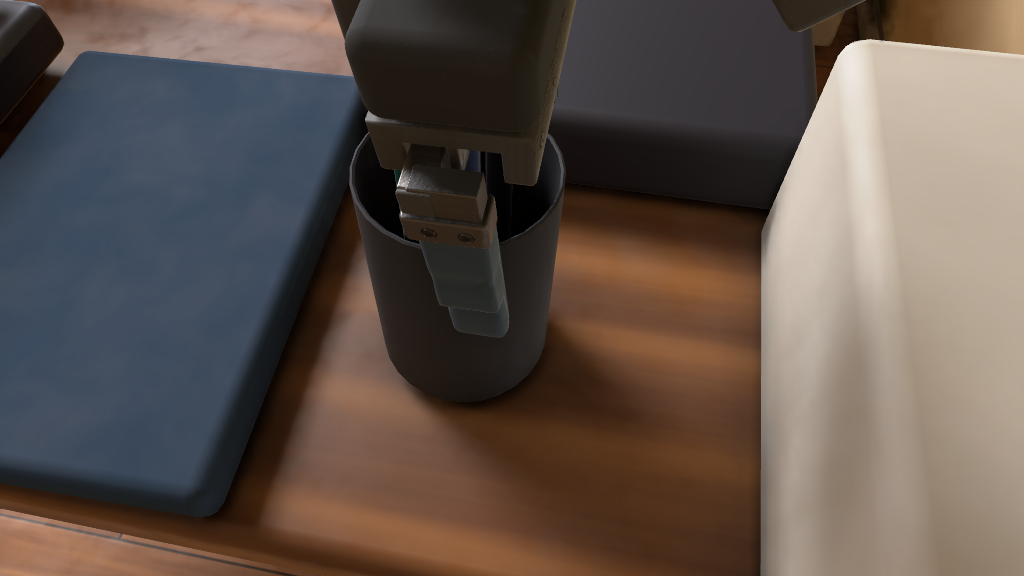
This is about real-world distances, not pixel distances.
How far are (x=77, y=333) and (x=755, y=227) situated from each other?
1.285 feet

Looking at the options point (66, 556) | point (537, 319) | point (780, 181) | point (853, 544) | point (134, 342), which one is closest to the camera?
point (853, 544)

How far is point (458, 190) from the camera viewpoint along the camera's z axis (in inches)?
7.45

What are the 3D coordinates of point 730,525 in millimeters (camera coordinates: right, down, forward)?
(105, 115, 344)

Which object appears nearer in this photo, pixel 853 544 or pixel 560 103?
pixel 853 544

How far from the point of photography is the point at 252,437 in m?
0.373

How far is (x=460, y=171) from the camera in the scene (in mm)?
192

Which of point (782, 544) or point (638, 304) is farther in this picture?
point (638, 304)

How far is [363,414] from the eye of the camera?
0.379 meters

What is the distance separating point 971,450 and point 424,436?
24.3cm

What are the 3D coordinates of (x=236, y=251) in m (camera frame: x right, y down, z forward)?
(-0.156, -0.021, 0.404)

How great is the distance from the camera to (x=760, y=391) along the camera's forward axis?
15.04 inches

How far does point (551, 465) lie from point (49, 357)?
0.265m

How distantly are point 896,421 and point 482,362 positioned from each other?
17.9 cm

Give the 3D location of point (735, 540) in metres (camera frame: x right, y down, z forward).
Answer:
(0.107, 0.120, 0.340)

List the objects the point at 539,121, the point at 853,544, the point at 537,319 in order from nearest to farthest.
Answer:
the point at 539,121
the point at 853,544
the point at 537,319

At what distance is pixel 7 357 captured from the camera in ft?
1.209

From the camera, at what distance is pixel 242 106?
47.0 cm

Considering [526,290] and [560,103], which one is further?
[560,103]

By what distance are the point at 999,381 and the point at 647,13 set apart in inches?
12.78

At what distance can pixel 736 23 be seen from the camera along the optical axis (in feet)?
1.510

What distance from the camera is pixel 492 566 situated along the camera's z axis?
0.335 metres

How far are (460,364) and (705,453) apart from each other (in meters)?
0.134
